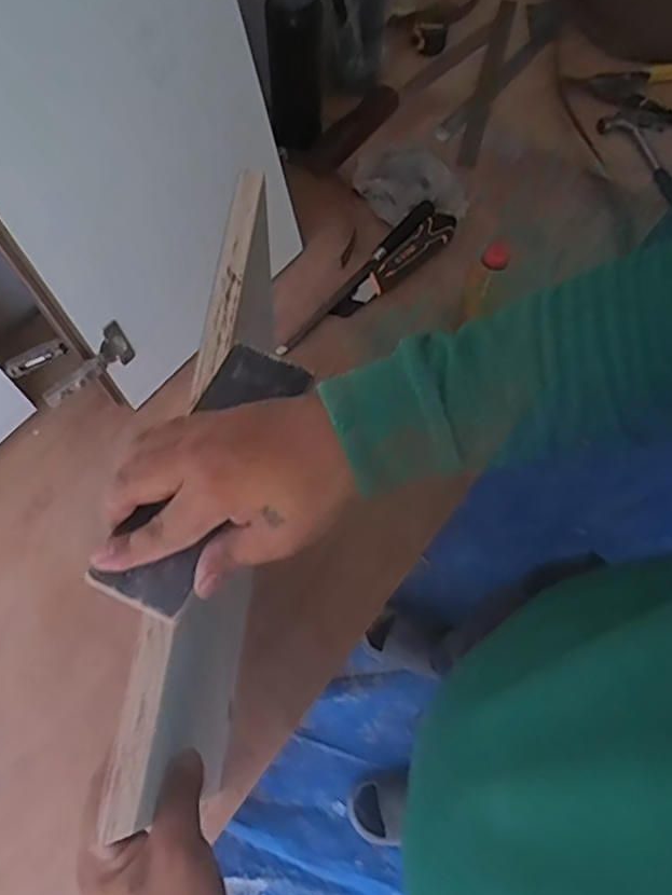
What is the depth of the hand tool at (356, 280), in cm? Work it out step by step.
Edge pixels: (279, 355), (432, 202)
Physical span across the view ~ 31.2 cm
Span in the image = sqrt((432 - 279)**2 + (355 - 202)**2) = 216 px
Focal length ~ 660 px
Depth = focal length * physical span / span in the image = 660 * 31.2 / 216 = 95.3 cm
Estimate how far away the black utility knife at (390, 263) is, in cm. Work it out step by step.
Edge pixels: (340, 317), (452, 215)
Physical span across the view ~ 22.0 cm
Span in the image = sqrt((452 - 340)**2 + (317 - 215)**2) = 151 px
Depth = focal length * physical span / span in the image = 660 * 22.0 / 151 = 96.2 cm
